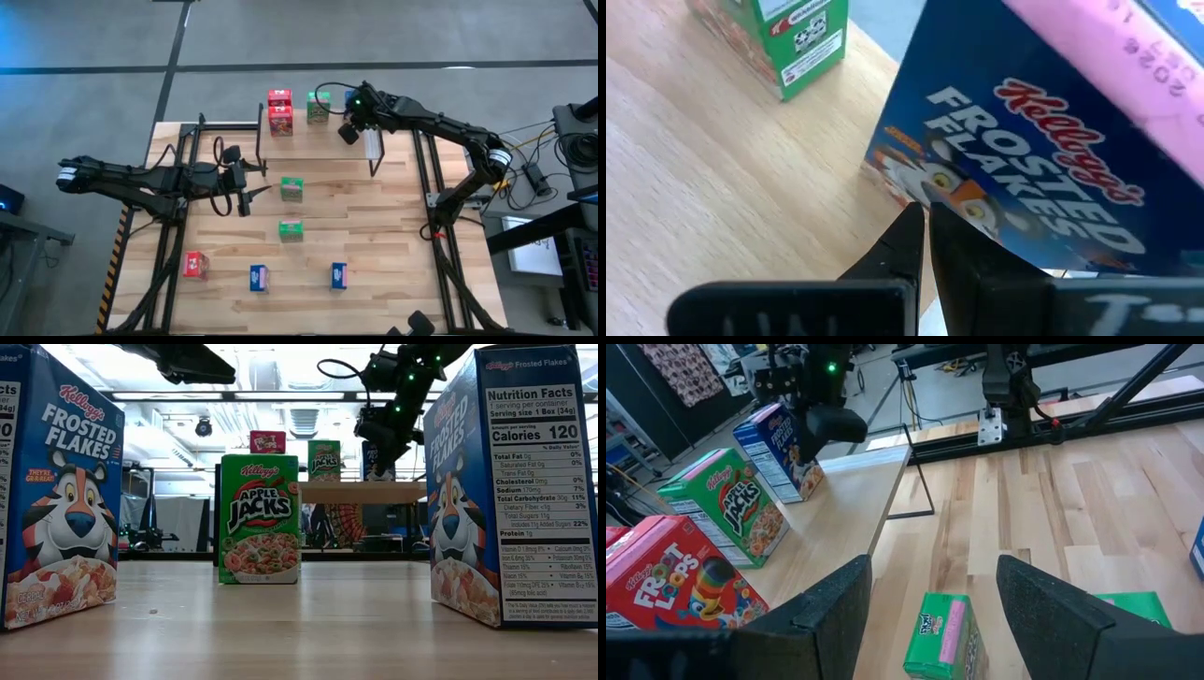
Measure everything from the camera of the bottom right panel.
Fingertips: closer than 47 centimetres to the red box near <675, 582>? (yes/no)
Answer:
Yes.
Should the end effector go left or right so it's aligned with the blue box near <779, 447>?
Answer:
left
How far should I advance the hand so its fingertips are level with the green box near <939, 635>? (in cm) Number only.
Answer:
9.7
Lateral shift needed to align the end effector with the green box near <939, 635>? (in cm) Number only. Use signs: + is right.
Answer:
1.5
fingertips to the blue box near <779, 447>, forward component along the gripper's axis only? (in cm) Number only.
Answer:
30.3
